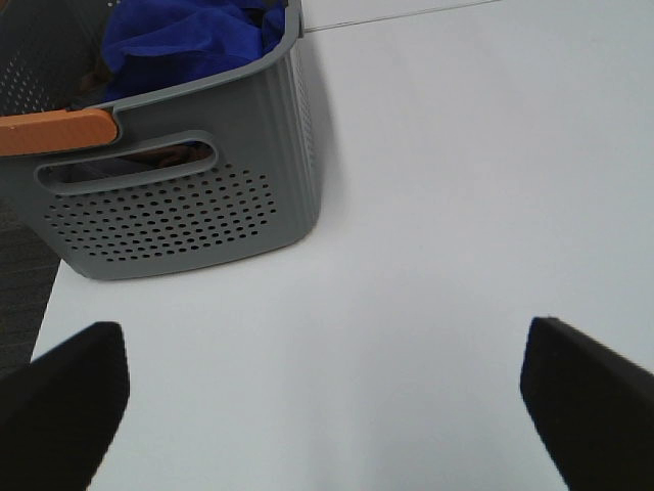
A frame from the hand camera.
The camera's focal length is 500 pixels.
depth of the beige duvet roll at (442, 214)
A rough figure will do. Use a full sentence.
This image doesn't seem to have a beige duvet roll in it.
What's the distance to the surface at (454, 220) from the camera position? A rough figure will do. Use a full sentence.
The camera sees the surface at (454, 220) at a depth of 18 inches.
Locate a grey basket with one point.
(185, 210)
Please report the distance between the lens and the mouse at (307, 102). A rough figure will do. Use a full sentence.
This image doesn't seem to have a mouse in it.
